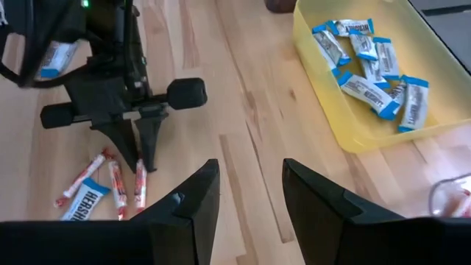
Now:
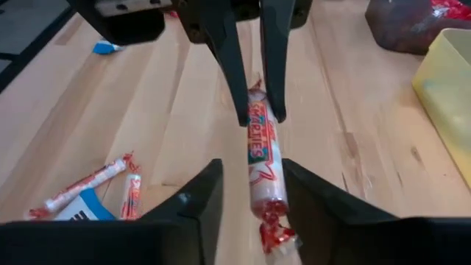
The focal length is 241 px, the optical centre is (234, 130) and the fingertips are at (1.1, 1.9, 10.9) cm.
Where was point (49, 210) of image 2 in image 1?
[68, 197]
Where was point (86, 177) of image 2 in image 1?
[82, 172]
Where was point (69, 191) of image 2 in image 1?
[75, 183]
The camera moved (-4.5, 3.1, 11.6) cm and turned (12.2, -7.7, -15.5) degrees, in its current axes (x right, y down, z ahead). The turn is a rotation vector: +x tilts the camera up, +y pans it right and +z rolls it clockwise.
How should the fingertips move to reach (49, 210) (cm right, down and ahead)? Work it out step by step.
Same point in image 1: (68, 197)
Lens distortion: small
Corrected for the turn = (68, 197) rotated by (-12.2, 7.7, 15.5) degrees = (85, 204)
Shift in x = 85 - 49 = 36 px
Pixels from centre = 85 - 234 = -149 px
Depth = (focal length · move right - pixels from centre · move ahead) / shift = (241 · (-4.5) - (-149) · 11.6) / 36 = (-1084.5 - (-1728.4)) / 36 = 643.9 / 36 = 17.9 cm
Right of the camera ≈ -13.9 cm
Down from the camera ≈ 6.0 cm
From the fingertips = (right, down, depth) - fingertips = (-13.9, 6.0, 17.9) - (1.1, 1.9, 10.9) = (-15.0, 4.1, 7.0) cm
Between the fingers? no
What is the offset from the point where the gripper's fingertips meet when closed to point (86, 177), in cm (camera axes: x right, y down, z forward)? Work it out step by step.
Same point in image 1: (82, 172)
Lens distortion: small
Corrected for the turn = (82, 172) rotated by (-12.2, 7.7, 15.5) degrees = (107, 184)
Shift in x = 107 - 86 = 21 px
Pixels from centre = 107 - 234 = -127 px
Depth = (focal length · move right - pixels from centre · move ahead) / shift = (241 · (-4.5) - (-127) · 11.6) / 21 = (-1084.5 - (-1473.2)) / 21 = 388.7 / 21 = 18.5 cm
Right of the camera = (x - centre x) · depth / focal length = (86 - 234) · 18.5 / 241 = -11.4 cm
Down from the camera = (y - centre y) · depth / focal length = (177 - 130) · 18.5 / 241 = 3.6 cm
From the fingertips = (right, down, depth) - fingertips = (-11.4, 3.6, 18.5) - (1.1, 1.9, 10.9) = (-12.5, 1.7, 7.6) cm
Between the fingers? no
